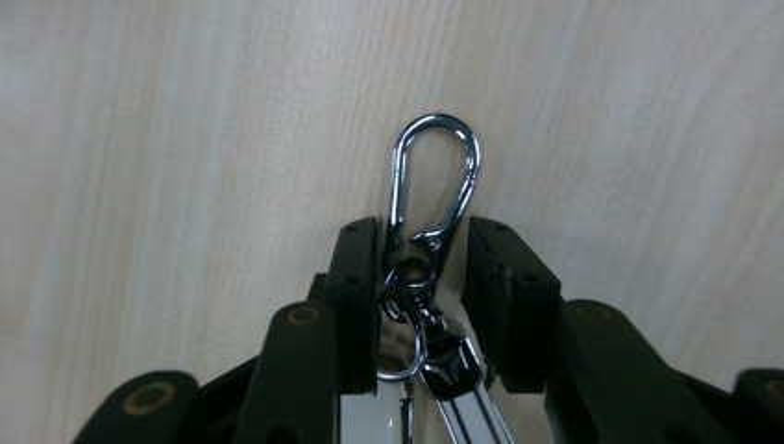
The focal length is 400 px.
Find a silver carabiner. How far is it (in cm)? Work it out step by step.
Position in the image: (433, 237)
Edge pixels: (417, 294), (442, 116)
Span in pixels = √((442 − 417)² + (294 − 116)²) = 180 px
True span ≈ 4.5 cm
Depth = focal length × true span ÷ span in pixels = 400 × 4.5 ÷ 180 = 10.0 cm
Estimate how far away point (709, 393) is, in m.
0.060
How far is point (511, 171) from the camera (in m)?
0.106
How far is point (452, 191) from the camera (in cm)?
10.7
